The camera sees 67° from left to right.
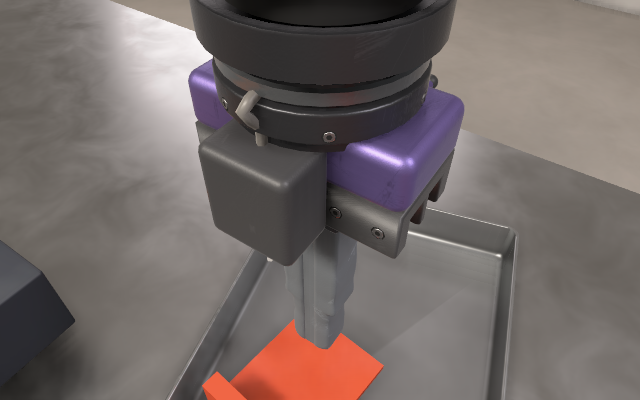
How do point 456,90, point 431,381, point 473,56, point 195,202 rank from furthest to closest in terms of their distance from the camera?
point 473,56 → point 456,90 → point 195,202 → point 431,381

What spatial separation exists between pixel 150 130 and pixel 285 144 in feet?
1.33

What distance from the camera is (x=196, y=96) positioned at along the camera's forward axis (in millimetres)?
155

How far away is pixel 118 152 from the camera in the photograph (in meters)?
0.47

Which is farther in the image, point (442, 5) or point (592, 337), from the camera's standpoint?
point (592, 337)

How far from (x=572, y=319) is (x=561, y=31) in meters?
2.57

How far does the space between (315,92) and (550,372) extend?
28.9cm

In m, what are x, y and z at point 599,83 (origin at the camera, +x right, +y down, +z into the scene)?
(1.242, -0.517, 2.140)

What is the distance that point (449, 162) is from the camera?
0.519ft

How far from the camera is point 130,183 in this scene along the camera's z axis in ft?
1.45

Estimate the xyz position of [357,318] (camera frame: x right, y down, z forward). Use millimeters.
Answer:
(27, 84, 341)

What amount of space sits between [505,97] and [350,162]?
2123 millimetres

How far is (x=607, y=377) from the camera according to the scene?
0.32 metres

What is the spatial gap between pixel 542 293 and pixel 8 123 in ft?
1.75

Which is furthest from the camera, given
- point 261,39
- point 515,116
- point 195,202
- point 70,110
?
point 515,116

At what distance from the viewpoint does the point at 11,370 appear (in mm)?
281

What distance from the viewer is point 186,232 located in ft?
1.31

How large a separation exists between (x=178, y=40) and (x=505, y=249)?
0.48 meters

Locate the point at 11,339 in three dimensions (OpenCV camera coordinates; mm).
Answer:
(-174, 79, 272)

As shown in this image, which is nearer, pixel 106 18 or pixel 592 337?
pixel 592 337

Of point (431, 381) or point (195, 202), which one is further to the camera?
point (195, 202)

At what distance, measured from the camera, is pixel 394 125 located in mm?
129

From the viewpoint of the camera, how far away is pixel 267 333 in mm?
332
